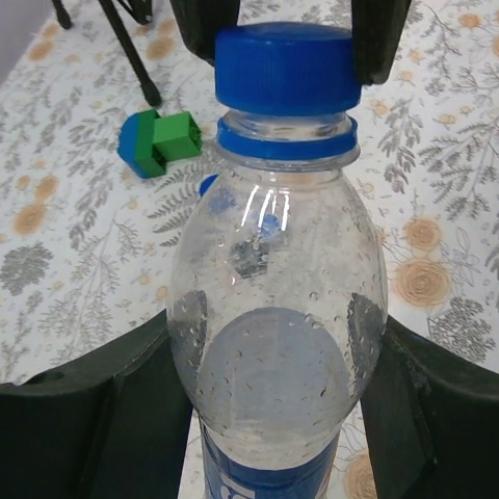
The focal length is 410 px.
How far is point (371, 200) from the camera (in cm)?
35.7
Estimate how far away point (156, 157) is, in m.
0.41
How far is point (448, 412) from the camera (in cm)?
6.1
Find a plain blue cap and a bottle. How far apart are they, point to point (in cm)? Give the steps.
Plain blue cap: at (277, 68), depth ≈ 7.1 cm
Bottle: at (277, 300), depth ≈ 8.8 cm
Difference in the image plane ≈ 4.3 cm
Depth difference = 8.8 − 7.1 = 1.7 cm
Distance = √(difference in the image plane² + depth difference²) = √(4.3² + 1.7²) = 4.6 cm
